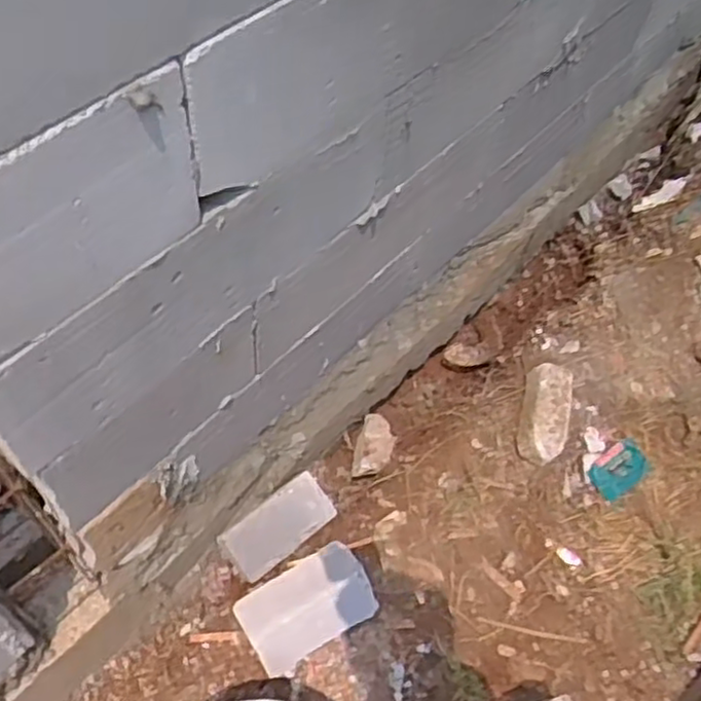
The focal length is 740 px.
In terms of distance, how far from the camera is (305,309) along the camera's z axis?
1.123 m

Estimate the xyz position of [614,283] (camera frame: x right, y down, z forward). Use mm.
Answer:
(574, -147, 1604)

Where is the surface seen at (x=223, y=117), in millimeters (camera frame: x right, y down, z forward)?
(-121, -221, 700)

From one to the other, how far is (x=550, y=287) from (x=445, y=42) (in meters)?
0.926

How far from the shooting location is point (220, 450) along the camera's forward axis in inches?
47.43

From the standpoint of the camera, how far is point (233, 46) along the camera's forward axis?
2.130 feet

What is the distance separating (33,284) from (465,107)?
730mm

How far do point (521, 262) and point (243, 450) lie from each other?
0.843 metres

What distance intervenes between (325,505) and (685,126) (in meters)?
1.393

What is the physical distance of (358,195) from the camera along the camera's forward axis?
3.376 ft

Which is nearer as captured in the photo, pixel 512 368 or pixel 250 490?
pixel 250 490

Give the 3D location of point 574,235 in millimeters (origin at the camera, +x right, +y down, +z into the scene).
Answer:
(568, -291, 1874)

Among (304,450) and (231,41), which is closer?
(231,41)

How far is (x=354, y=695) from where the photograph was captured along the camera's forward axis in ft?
3.775

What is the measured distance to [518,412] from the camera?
139.2 cm

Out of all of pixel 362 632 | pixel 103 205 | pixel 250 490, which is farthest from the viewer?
pixel 250 490

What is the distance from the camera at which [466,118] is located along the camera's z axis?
3.798 ft

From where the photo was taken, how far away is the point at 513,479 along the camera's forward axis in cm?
134.7

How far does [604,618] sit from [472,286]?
0.717 metres

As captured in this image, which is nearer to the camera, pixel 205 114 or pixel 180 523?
pixel 205 114

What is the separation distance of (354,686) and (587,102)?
1.270 meters

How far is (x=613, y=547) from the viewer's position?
1.288 m

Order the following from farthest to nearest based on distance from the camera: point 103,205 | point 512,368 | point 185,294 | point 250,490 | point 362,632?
1. point 512,368
2. point 250,490
3. point 362,632
4. point 185,294
5. point 103,205
